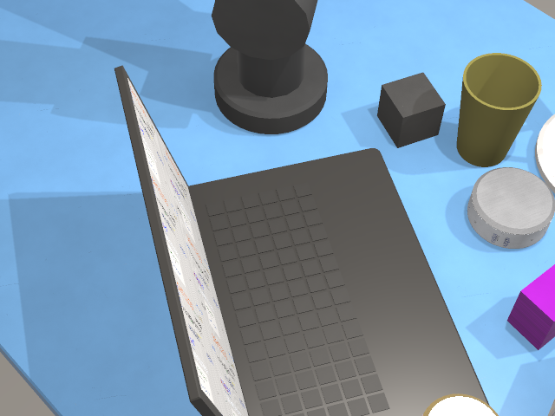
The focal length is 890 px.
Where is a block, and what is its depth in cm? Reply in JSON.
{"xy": [410, 109], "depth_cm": 96.0}
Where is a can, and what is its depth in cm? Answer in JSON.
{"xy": [511, 207], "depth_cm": 90.6}
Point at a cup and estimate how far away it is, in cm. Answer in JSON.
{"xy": [486, 121], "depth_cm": 91.0}
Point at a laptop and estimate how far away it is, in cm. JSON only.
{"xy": [297, 286], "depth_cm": 87.6}
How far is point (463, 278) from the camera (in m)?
0.898
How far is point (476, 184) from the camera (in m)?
0.926
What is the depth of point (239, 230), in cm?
91.4
